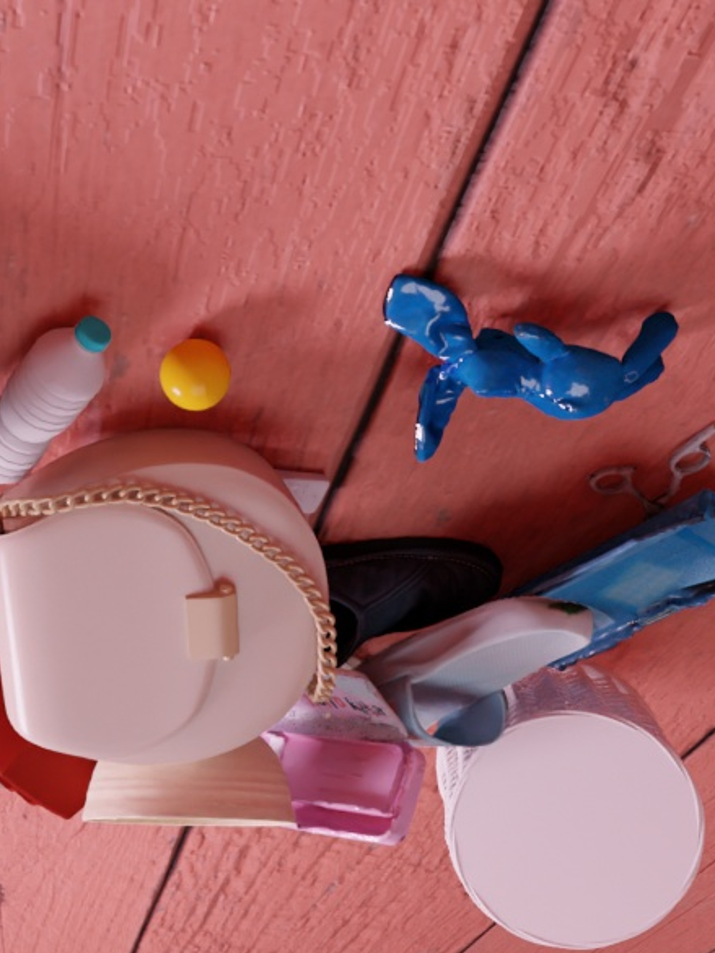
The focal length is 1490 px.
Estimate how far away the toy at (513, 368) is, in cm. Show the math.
Edge pixels: (421, 385), (679, 325)
Real size ≈ 15.0 cm
Size in pixels = √((679 − 421)² + (385 − 325)²) = 265 px
Depth = focal length × real size / size in pixels = 1490 × 15.0 / 265 = 84.3 cm
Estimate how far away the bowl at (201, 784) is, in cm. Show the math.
Edge pixels: (89, 787), (289, 787)
Real size ≈ 14.1 cm
Size in pixels = 289 − 89 = 200 px
Depth = focal length × real size / size in pixels = 1490 × 14.1 / 200 = 105.0 cm
